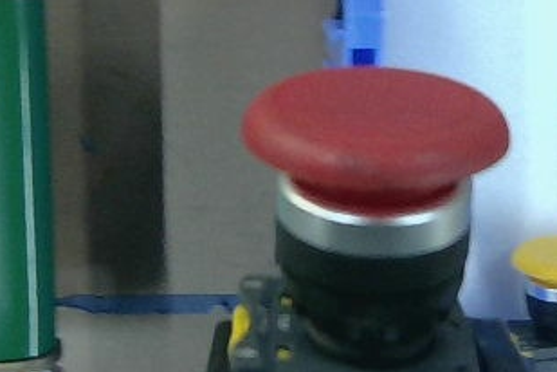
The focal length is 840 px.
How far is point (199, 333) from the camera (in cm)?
41.8
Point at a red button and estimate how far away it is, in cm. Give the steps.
Location: (375, 141)
Endpoints: (246, 140), (507, 140)
Apparent size = 507 - 246 = 261 px
True size: about 4.1 cm
Depth = focal length * true size / apparent size = 840 * 4.1 / 261 = 13.2 cm
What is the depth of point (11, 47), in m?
0.33
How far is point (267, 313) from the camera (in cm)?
14.2
